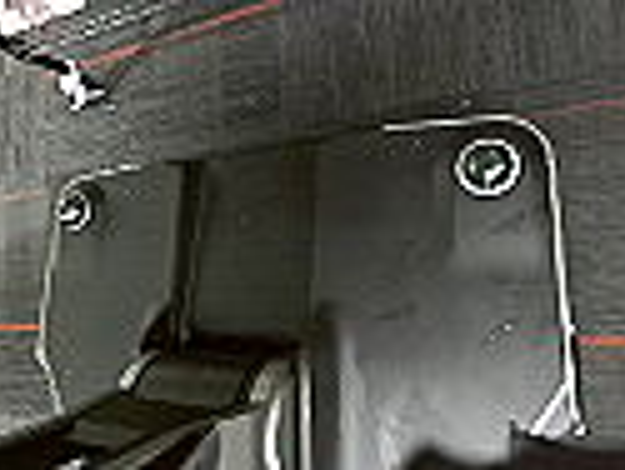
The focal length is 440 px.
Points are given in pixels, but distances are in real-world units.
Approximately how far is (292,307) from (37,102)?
3.073 ft

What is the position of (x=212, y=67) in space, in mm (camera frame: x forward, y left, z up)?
(851, 197, 329)

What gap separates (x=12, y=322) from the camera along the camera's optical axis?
1040 millimetres

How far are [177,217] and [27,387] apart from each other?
79.5 centimetres

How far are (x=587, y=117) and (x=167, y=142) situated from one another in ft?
2.387

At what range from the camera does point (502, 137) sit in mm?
416

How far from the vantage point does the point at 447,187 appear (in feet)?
1.414

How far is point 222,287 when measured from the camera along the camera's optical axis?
1.769 feet

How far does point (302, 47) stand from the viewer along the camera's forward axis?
78.2cm

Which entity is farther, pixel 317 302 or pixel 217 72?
pixel 217 72

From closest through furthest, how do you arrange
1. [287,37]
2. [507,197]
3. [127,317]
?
[507,197]
[127,317]
[287,37]

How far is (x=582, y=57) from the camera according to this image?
627mm

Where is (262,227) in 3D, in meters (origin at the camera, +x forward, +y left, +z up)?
(0.532, 0.062, 0.009)

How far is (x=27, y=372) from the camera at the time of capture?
101.3 cm

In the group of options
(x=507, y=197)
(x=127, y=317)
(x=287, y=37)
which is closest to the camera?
(x=507, y=197)

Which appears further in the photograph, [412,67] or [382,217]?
[412,67]

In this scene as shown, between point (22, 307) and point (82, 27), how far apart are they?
0.685 m

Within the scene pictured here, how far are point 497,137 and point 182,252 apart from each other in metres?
0.380

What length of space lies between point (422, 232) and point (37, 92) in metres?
1.043

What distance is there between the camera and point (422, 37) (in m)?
0.706

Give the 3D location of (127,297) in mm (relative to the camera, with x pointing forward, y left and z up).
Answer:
(566, 246, -83)

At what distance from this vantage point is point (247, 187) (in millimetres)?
552

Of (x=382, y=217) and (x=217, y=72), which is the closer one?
(x=382, y=217)
